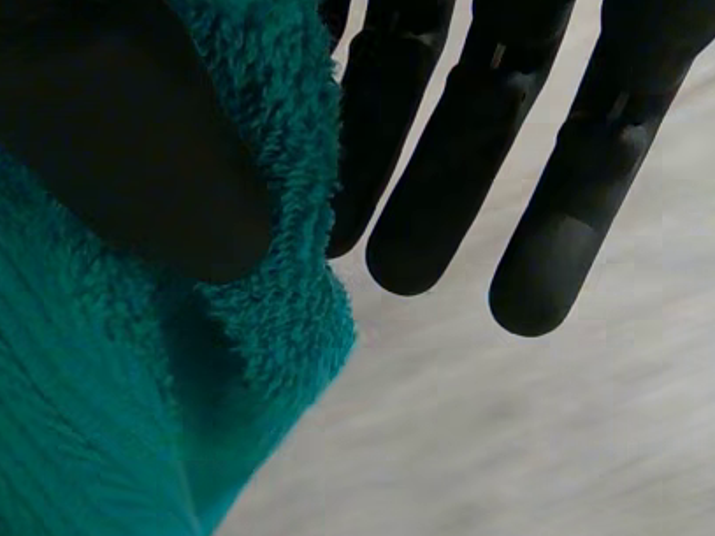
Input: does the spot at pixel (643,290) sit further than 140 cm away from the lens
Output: No.
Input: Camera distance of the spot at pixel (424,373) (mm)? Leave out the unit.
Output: 567
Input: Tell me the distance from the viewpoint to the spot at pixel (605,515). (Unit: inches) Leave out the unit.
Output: 19.9
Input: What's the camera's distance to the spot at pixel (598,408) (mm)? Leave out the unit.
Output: 542
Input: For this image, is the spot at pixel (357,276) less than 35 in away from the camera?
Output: Yes.
